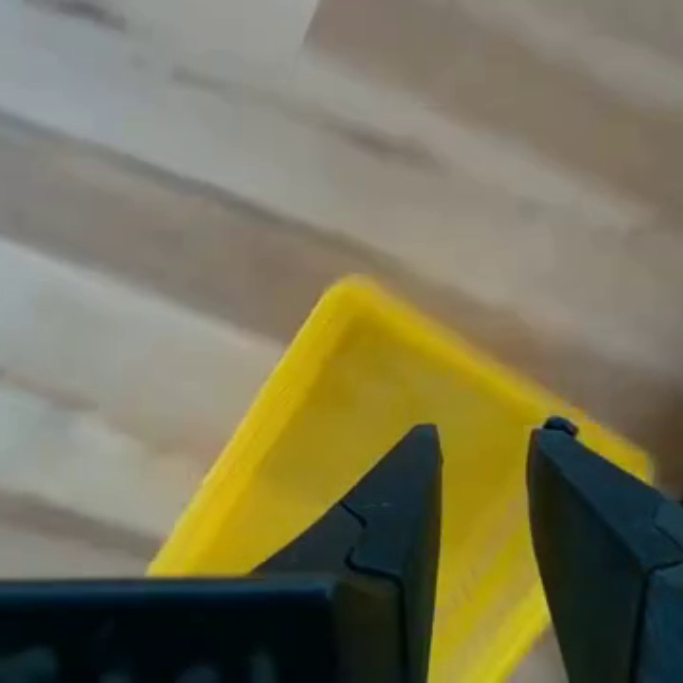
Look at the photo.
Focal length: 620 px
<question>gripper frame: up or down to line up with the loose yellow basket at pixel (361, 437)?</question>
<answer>Down.</answer>
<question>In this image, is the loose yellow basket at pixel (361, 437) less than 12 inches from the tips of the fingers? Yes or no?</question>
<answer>Yes.</answer>
